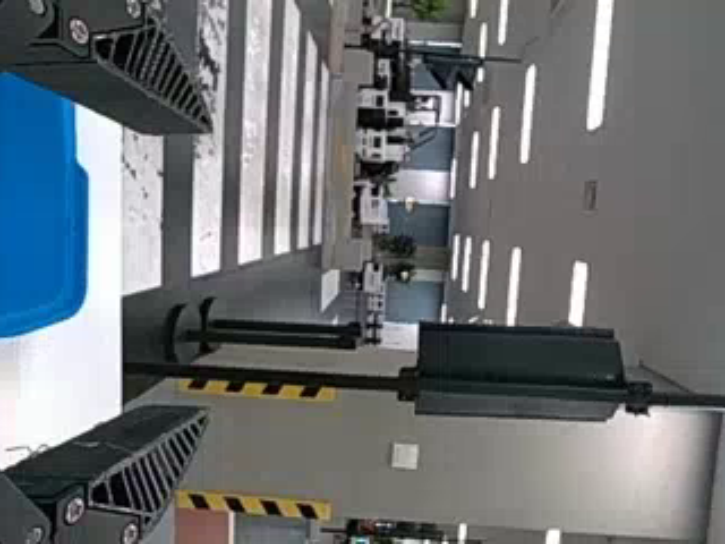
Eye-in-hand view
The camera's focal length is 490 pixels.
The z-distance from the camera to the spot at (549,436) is 2.39 m.
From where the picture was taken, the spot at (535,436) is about 2.40 m away.
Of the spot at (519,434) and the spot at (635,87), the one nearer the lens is the spot at (519,434).
